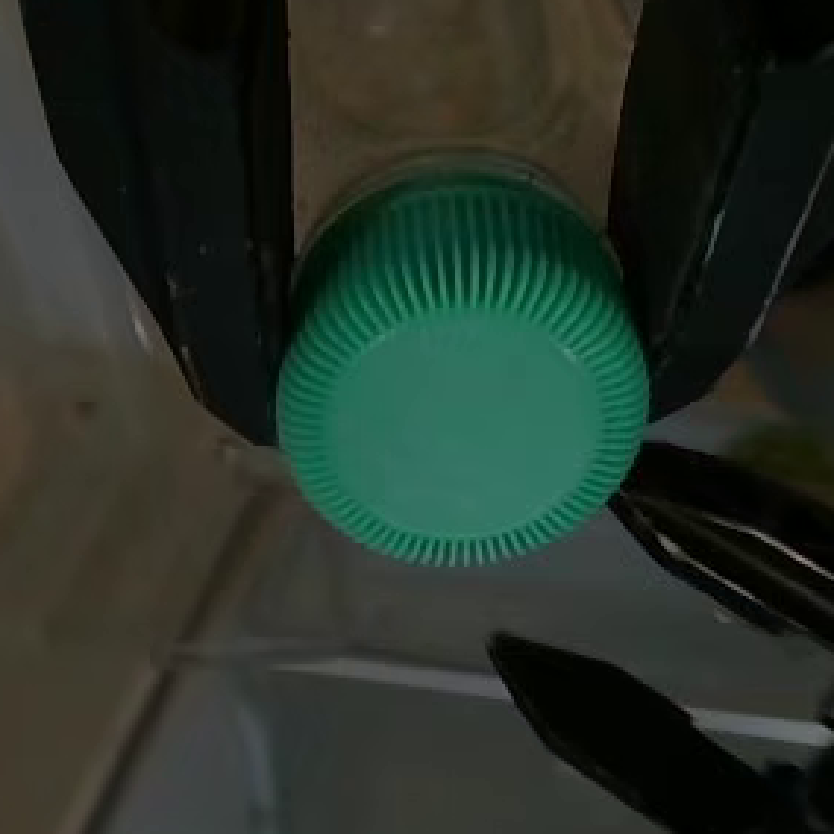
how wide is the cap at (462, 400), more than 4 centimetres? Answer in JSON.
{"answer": false}
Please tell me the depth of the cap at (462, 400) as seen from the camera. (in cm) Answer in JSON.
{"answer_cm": 9.0}
